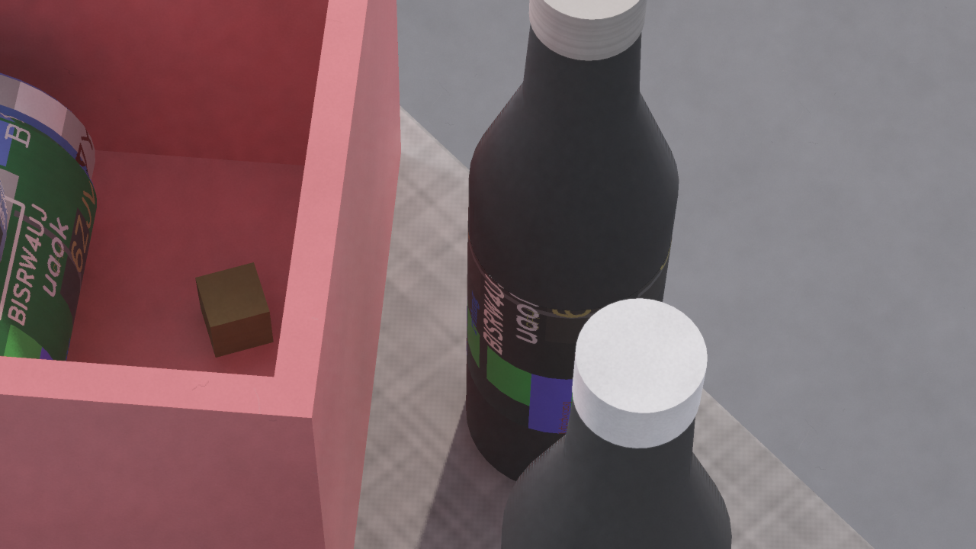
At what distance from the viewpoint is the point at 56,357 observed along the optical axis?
2.430 feet

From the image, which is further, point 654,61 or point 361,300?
point 654,61

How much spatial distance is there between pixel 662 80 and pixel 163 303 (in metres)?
1.147

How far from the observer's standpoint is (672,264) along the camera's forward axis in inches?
71.84

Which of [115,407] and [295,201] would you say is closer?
[115,407]

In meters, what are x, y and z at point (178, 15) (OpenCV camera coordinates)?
(-0.101, -0.084, 0.773)

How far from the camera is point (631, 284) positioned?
67.8 centimetres

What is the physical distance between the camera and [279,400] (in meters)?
0.601

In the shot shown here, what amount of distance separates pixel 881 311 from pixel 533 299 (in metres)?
1.162

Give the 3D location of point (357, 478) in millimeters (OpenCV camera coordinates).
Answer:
(-42, 65, 759)

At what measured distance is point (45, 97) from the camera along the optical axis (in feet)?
2.512

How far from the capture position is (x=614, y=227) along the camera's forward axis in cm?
65.5

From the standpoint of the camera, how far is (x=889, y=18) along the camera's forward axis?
195.3 centimetres

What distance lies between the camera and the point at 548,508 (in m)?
0.591

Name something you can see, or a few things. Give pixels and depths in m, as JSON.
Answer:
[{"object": "block", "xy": [234, 309], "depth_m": 0.786}]

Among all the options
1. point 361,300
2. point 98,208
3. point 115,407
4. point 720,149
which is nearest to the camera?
point 115,407

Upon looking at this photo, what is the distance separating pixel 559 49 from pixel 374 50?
114mm

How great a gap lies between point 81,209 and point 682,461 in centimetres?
27.7
